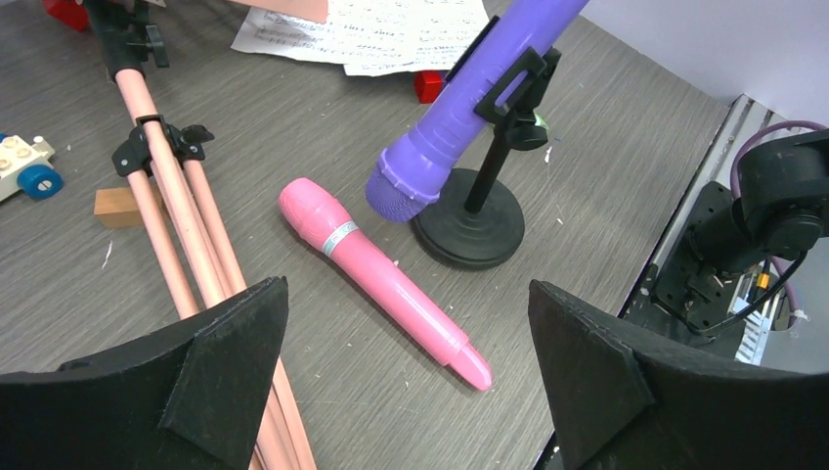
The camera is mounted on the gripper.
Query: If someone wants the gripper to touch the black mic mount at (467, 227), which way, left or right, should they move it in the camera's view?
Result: Right
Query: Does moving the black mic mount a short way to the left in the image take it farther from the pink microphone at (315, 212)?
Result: No
